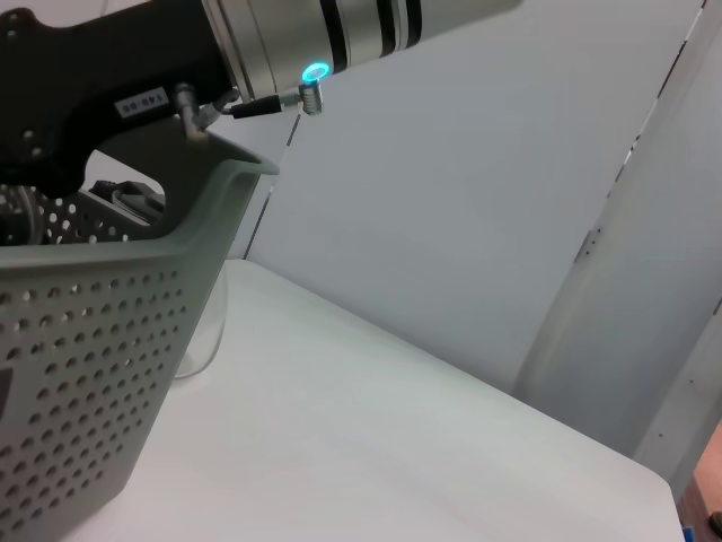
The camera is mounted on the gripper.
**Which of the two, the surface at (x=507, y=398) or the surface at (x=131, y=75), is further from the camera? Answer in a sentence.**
Between the surface at (x=507, y=398) and the surface at (x=131, y=75), the greater distance from the camera belongs to the surface at (x=507, y=398).

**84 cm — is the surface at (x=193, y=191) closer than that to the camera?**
Yes

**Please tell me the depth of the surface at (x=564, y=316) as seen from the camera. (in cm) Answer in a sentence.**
The distance between the lens and the surface at (x=564, y=316) is 88.1 cm.

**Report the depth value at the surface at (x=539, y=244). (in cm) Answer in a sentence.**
By my estimate, the surface at (x=539, y=244) is 84.8 cm from the camera.

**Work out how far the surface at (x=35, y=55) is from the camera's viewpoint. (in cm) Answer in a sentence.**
The z-distance from the camera to the surface at (x=35, y=55) is 25.9 cm.

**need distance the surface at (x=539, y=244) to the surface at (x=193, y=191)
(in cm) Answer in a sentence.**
The distance from the surface at (x=539, y=244) to the surface at (x=193, y=191) is 57.1 cm.

